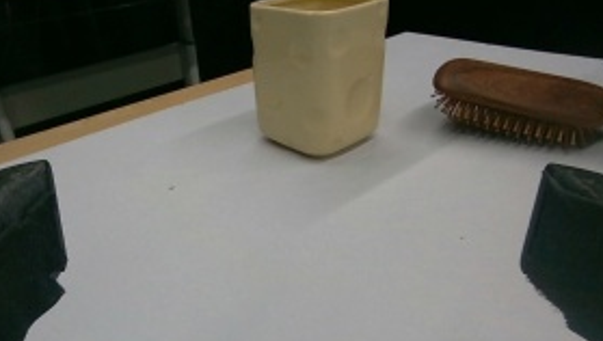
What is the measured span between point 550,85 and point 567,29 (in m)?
0.565

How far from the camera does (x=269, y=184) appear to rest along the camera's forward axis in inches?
13.38

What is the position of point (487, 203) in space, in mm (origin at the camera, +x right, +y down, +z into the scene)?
(119, 22, 314)

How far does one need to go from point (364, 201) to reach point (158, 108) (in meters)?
0.308

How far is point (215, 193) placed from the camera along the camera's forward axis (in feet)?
1.083

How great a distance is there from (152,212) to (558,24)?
822 mm

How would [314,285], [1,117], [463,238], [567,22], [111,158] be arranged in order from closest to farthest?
[314,285]
[463,238]
[111,158]
[567,22]
[1,117]

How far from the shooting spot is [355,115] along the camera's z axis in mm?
368

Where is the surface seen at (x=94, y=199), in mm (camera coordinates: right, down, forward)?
(-149, 21, 323)

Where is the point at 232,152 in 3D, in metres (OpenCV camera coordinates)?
(-0.058, -0.015, 0.390)

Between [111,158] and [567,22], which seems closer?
[111,158]

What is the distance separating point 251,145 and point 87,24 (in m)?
1.556

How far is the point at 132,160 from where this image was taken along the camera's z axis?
377 millimetres

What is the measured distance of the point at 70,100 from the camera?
5.423ft

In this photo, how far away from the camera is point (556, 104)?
369mm

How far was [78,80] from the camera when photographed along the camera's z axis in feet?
5.401

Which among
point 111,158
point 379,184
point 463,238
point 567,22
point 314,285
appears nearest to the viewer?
point 314,285

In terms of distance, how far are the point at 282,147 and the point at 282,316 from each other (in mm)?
191

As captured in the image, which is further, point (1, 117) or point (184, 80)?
point (184, 80)

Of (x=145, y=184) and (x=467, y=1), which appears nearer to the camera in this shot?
(x=145, y=184)

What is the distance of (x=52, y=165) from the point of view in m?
0.374

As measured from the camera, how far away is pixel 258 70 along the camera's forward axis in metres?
0.365
